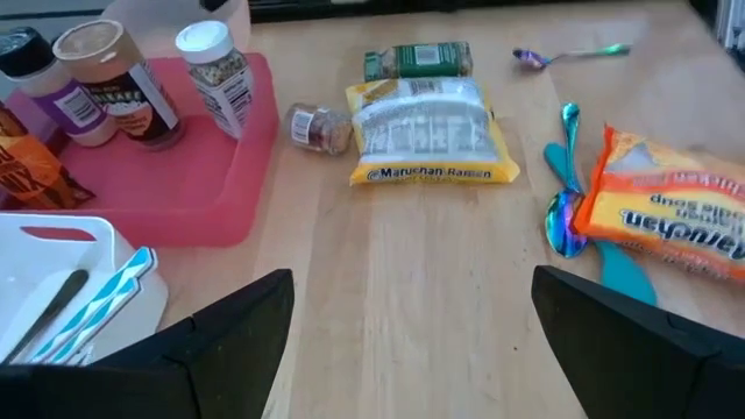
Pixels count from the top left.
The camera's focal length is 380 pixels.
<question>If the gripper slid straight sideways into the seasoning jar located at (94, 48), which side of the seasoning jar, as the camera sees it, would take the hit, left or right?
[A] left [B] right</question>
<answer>B</answer>
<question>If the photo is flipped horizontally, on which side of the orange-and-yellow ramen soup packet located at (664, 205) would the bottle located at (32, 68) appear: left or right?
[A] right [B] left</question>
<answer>A</answer>
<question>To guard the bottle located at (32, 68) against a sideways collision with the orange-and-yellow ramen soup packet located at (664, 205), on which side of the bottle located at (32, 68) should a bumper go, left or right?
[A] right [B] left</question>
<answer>A</answer>
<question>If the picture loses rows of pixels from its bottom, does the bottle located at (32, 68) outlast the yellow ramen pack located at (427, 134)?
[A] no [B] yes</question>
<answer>B</answer>
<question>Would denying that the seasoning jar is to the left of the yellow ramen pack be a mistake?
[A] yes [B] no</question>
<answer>A</answer>
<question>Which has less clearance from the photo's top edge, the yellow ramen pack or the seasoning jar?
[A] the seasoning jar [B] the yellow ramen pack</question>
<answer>A</answer>
